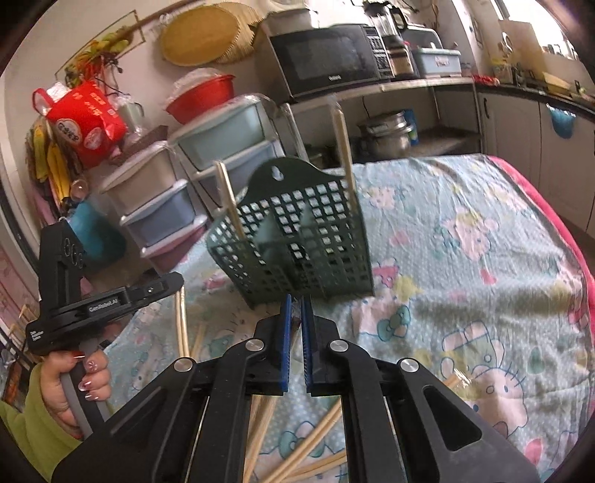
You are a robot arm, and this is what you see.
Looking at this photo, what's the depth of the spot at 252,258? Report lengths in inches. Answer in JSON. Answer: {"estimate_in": 9.9}
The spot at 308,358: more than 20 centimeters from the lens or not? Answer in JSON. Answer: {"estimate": false}
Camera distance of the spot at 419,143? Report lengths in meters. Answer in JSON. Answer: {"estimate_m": 1.003}
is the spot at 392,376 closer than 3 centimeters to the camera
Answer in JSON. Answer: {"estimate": false}
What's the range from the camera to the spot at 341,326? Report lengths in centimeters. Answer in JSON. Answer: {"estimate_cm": 22.8}
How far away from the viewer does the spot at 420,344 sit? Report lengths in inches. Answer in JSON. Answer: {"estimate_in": 7.0}
